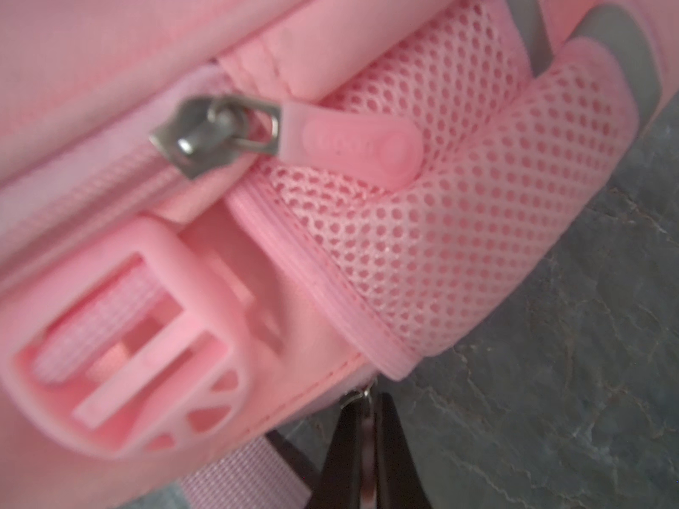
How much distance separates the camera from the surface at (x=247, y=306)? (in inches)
2.5 inches.
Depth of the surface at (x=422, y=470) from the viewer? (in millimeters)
101 millimeters.
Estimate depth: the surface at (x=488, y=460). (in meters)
0.103 meters.
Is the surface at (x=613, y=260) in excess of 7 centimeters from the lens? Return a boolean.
True
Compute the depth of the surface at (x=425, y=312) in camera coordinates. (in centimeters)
6.6 centimeters.
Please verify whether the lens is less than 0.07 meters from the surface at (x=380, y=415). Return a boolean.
False
